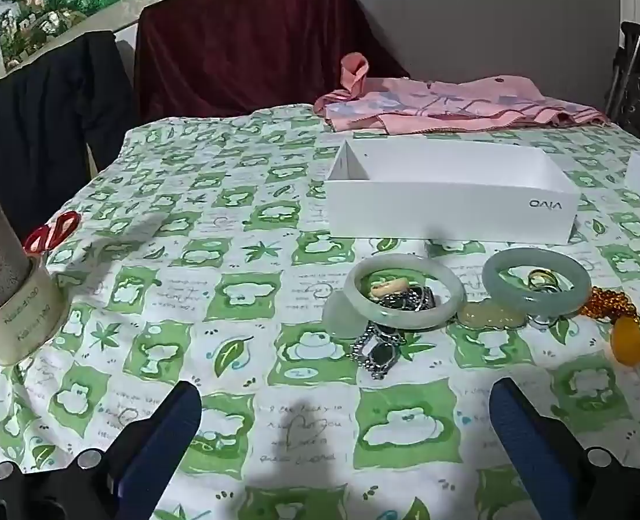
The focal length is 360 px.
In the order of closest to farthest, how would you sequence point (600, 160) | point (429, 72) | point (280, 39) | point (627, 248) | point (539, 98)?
point (627, 248) → point (600, 160) → point (280, 39) → point (539, 98) → point (429, 72)

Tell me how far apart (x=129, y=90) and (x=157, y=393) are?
812mm

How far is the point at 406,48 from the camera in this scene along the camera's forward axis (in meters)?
0.74

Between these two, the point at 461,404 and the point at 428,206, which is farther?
the point at 428,206

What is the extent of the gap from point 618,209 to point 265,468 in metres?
0.37

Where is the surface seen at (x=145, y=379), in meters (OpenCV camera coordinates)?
(-0.100, 0.065, 0.176)

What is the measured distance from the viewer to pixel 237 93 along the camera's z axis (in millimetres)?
633

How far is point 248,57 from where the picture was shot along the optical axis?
1.950ft

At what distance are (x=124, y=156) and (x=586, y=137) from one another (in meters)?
0.81

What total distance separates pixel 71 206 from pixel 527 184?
56.9 cm

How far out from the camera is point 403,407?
147mm

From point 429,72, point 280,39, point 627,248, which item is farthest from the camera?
point 429,72

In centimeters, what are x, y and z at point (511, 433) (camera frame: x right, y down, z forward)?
(5.0, 4.6, 7.7)

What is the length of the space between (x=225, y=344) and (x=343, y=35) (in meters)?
0.59

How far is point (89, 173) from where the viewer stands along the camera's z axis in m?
0.75

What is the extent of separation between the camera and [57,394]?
16.9 cm

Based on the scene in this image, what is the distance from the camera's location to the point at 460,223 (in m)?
0.24

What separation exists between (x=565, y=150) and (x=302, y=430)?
474mm

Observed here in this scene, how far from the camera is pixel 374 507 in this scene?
0.364 feet

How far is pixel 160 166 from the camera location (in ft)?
1.57

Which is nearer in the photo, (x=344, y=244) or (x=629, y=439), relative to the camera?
(x=629, y=439)

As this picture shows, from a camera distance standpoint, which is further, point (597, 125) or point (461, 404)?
point (597, 125)

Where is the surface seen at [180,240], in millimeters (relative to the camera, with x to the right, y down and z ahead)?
(-121, -18, 292)
